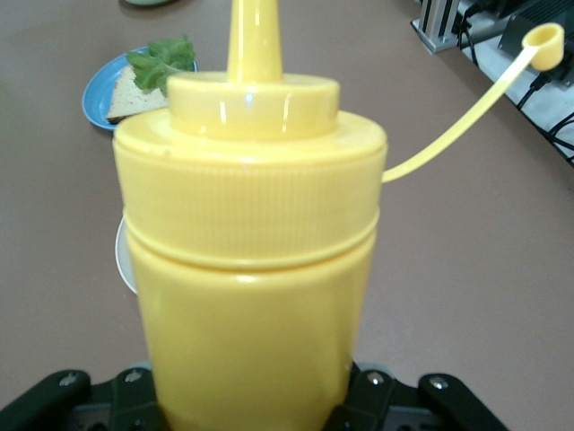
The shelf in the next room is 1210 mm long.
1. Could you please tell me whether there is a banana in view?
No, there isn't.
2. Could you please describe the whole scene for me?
A yellow squeeze bottle with a pointed nozzle and an attached cap stands in front of the camera, with black gripper parts on either side at the bottom. Behind it, on a brownish-grey surface, there is a blue plate with bread and a green leafy piece, and part of a white round item peeks out from behind. Some metal framing and black cables are visible in the upper right corner.
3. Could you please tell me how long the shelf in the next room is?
The shelf in the next room is 1210 mm long.
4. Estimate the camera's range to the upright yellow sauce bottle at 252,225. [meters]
Its depth is about 0.064 meters.
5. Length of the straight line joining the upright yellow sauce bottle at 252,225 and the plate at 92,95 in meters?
Somewhere around 0.640 meters.
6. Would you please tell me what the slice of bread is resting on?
The slice of bread is resting on a blue plate.
